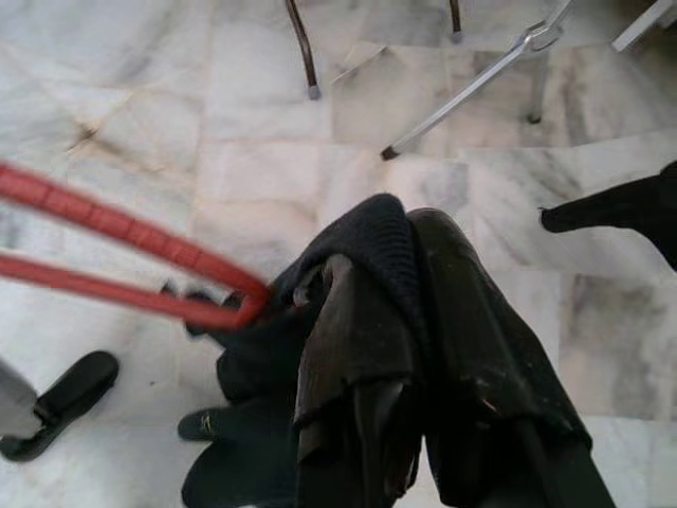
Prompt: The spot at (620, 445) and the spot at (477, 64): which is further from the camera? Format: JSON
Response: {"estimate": "spot at (477, 64)"}

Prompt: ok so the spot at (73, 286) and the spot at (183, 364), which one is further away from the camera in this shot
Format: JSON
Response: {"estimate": "spot at (183, 364)"}

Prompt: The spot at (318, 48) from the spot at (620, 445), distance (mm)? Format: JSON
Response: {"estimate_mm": 1056}

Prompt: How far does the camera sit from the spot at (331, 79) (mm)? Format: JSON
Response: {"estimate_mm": 959}

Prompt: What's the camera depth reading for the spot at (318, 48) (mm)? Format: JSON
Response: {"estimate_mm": 979}

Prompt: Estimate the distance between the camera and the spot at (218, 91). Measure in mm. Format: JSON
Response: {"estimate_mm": 897}

